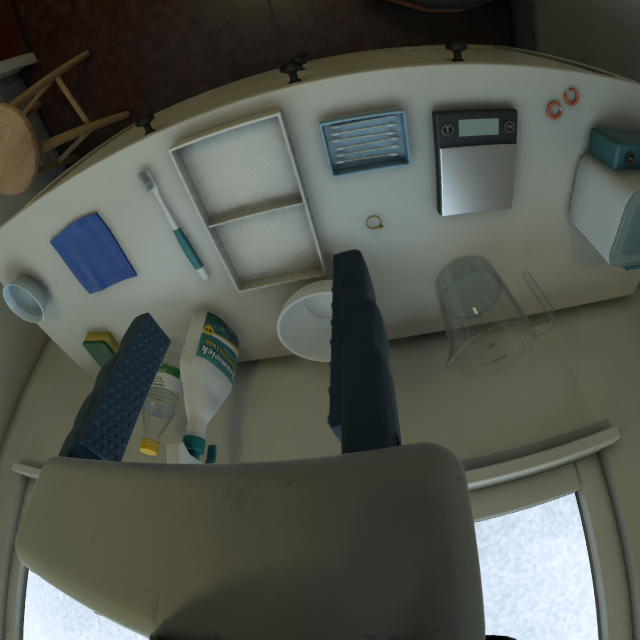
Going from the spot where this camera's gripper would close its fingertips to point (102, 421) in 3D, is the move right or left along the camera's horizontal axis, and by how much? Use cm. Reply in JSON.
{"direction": "left", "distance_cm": 9.6}

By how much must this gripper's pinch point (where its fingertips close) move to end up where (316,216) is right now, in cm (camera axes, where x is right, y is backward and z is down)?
(-1.2, -27.1, -11.3)

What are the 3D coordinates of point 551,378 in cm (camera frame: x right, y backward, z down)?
(39.8, -47.1, 10.1)

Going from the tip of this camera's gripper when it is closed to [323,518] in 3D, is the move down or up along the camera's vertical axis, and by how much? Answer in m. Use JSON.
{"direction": "down", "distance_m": 0.050}

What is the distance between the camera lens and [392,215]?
0.406 m

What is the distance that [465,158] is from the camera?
0.323 m

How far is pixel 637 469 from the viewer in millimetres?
316

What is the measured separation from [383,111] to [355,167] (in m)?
0.075

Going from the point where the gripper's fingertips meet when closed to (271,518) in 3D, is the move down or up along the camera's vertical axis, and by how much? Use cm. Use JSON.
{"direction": "down", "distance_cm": 5.1}

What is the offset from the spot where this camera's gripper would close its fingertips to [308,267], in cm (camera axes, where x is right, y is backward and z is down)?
(-2.4, -32.6, -5.5)

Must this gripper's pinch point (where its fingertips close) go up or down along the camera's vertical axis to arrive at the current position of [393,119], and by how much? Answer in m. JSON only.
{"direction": "up", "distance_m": 0.199}

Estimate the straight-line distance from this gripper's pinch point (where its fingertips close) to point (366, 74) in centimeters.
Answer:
27.6

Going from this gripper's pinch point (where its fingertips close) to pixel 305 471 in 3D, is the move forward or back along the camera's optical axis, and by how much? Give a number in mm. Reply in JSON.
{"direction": "back", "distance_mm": 81}

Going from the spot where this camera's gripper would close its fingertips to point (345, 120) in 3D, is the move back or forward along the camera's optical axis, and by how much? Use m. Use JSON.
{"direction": "forward", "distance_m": 0.164}

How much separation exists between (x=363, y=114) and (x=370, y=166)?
63mm

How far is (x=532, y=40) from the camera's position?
0.621 metres

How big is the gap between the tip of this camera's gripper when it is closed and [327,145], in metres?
0.264

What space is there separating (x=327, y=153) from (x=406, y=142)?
0.087 metres

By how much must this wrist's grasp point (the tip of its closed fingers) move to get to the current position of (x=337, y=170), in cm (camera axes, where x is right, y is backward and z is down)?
(1.2, -22.0, -15.3)

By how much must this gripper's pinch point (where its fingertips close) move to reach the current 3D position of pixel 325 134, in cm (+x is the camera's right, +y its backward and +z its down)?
(-0.2, -18.8, -18.4)
